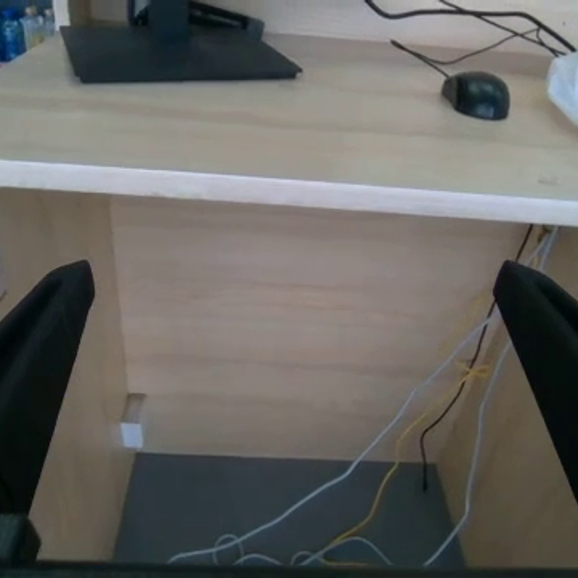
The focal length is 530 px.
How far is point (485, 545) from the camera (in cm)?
104.3
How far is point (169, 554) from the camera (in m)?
1.085
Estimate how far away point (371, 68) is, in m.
0.585
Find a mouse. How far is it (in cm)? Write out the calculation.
Position in the image: (476, 90)
Edges: (445, 96), (509, 96)
Size in pixels = 509 − 445 = 64 px
Actual size ≈ 5.8 cm
Depth = focal length × actual size ÷ size in pixels = 530 × 5.8 ÷ 64 = 48.0 cm
